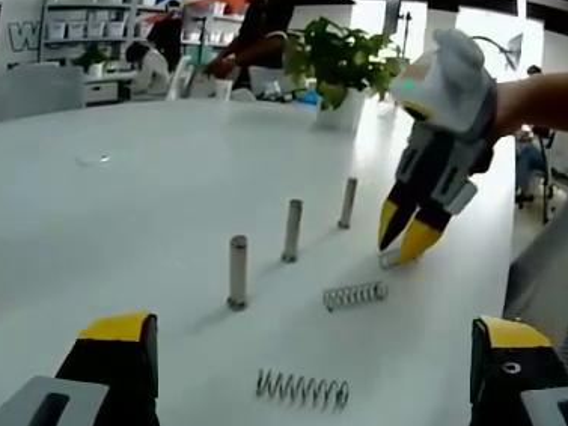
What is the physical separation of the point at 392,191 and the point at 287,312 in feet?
0.497

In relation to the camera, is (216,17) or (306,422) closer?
(306,422)

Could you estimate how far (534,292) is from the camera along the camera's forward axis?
23.4cm

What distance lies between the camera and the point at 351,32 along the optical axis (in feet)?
2.442

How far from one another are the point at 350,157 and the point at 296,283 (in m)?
0.442

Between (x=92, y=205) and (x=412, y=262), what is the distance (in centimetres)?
37.3

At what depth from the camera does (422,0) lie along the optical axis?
433.9 centimetres

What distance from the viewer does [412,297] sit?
0.256m

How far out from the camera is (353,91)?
0.820 meters

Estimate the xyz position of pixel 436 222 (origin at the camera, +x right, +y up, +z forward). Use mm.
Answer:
(129, -10, 250)

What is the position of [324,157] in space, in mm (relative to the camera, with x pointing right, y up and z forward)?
(82, 112, 633)

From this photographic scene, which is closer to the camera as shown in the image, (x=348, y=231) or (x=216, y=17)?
(x=348, y=231)

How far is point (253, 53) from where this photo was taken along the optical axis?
147.0cm

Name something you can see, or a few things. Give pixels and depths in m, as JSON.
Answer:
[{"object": "leafy green potted plant", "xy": [336, 59], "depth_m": 0.774}]

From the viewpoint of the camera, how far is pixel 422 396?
6.46 inches

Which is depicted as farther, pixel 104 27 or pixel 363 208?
pixel 104 27

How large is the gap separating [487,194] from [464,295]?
0.350m

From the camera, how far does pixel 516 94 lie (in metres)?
0.222
